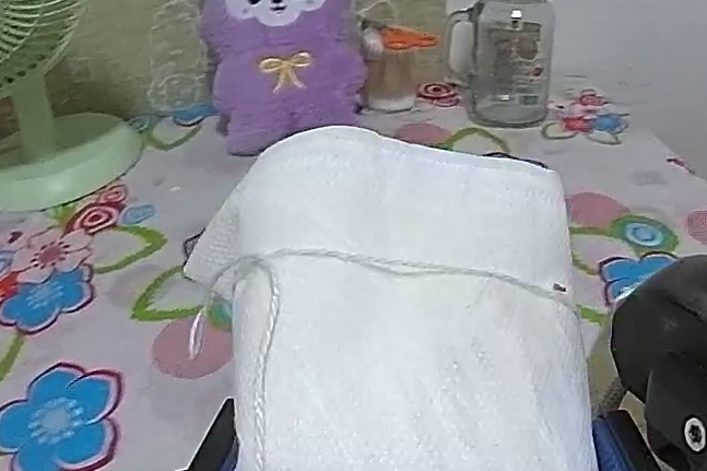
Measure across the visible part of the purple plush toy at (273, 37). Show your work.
Physical span ≈ 13.2 cm
Edge pixels: (211, 50), (353, 21)
Apparent span = √((353 - 211)² + (50 - 21)²) = 145 px
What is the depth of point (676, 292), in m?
0.12
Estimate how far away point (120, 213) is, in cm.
50.0
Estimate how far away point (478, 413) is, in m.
0.10
